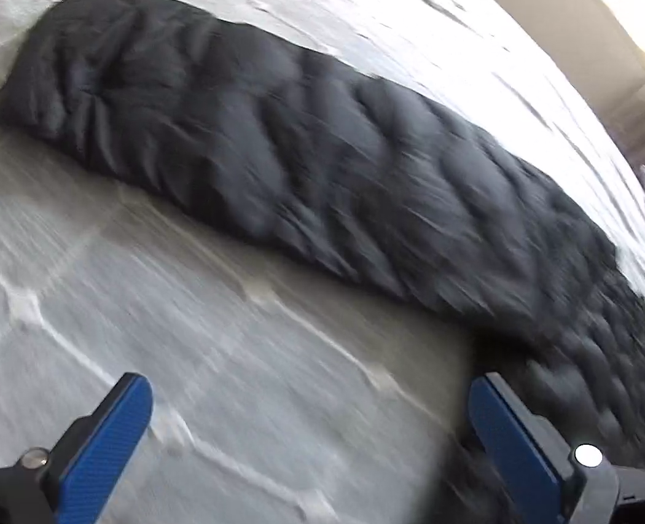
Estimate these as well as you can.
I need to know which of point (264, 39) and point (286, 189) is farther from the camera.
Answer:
point (264, 39)
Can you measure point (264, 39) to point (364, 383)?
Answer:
0.204m
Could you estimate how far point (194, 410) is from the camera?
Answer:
0.127m
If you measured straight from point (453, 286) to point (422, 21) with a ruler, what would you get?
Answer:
0.399m
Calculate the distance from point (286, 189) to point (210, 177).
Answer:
0.035m
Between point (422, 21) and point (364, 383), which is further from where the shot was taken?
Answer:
point (422, 21)
